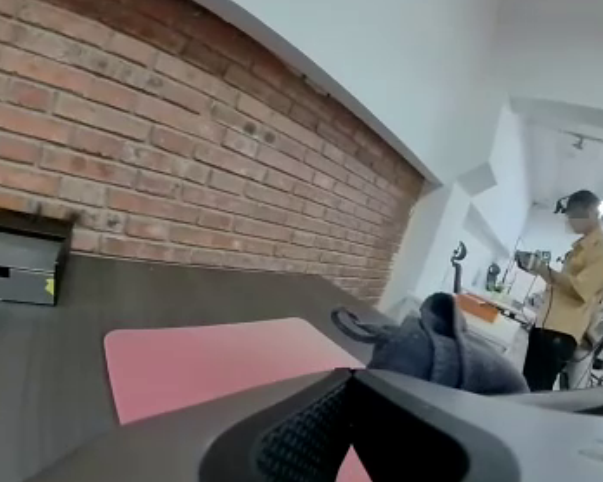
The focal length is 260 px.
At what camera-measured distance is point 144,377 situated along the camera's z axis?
32.3cm

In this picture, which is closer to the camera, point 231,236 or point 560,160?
point 231,236

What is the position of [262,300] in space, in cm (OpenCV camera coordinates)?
(-10.9, 16.3, 71.2)

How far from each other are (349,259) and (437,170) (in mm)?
690

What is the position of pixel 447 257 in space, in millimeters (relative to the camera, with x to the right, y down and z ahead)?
(994, 110, 1601)

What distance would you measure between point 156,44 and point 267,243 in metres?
0.68

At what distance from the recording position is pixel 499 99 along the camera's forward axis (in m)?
1.20

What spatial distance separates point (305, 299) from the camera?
0.83m

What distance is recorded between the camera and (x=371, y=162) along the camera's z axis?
113.9 centimetres

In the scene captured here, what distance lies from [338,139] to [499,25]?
172.8 centimetres

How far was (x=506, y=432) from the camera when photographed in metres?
0.04

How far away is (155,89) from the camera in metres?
0.58

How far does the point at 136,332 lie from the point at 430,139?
1335 millimetres

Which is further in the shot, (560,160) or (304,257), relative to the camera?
(560,160)

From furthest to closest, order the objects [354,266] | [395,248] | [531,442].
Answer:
1. [395,248]
2. [354,266]
3. [531,442]

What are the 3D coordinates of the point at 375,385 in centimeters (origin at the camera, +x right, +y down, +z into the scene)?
(2.7, 5.6, 8.9)

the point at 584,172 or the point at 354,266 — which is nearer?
the point at 354,266

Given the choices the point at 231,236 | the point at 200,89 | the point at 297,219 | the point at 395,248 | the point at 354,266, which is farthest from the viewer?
the point at 395,248

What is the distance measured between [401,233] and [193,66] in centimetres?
133.4

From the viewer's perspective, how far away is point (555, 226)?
3.25m

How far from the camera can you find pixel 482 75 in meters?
1.30

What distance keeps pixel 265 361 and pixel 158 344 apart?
0.19 m

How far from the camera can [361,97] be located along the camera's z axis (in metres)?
0.80
